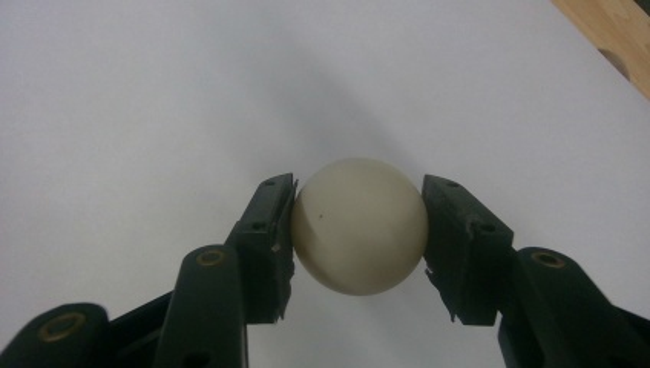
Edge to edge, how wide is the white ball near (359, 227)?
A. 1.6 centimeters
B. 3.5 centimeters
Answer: B
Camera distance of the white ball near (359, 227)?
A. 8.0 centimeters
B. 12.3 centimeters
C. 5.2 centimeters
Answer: A
